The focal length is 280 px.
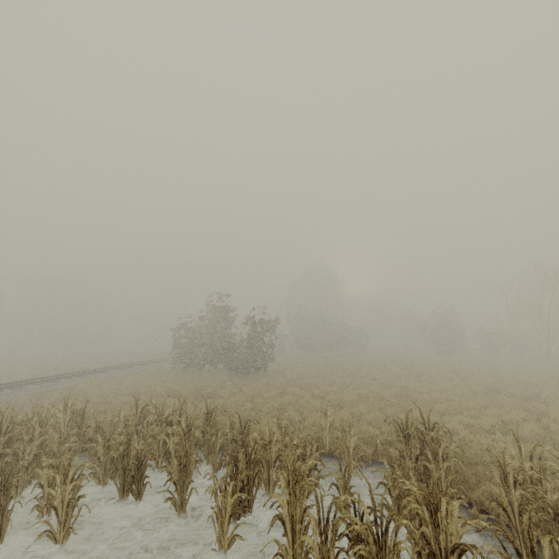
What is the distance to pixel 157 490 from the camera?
7.15 metres

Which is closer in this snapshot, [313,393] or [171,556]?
[171,556]

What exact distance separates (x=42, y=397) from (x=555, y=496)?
71.1 ft

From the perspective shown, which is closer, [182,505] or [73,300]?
[182,505]

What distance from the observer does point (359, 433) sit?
9.04 m

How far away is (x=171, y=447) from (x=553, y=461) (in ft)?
31.4

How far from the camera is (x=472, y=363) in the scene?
27.7 meters

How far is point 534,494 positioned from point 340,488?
346cm

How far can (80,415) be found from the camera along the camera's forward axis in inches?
354

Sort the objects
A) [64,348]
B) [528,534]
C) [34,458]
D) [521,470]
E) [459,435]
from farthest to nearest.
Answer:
[64,348] > [459,435] > [34,458] > [521,470] > [528,534]

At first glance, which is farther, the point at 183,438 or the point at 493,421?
the point at 493,421

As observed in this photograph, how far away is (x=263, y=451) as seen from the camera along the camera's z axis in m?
6.80

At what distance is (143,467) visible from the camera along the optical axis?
21.8 feet

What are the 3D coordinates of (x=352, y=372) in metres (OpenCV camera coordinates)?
(5.72, 7.29, 21.91)

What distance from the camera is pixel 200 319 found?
25.4 meters

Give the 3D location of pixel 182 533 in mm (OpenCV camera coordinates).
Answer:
(-1971, 5181, 5707)

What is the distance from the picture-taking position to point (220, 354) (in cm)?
2467

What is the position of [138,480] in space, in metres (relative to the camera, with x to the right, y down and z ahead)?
(-3.31, 4.73, 6.56)

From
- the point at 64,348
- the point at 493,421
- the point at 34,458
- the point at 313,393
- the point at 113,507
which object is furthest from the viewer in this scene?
the point at 64,348

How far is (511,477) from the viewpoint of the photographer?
180 inches
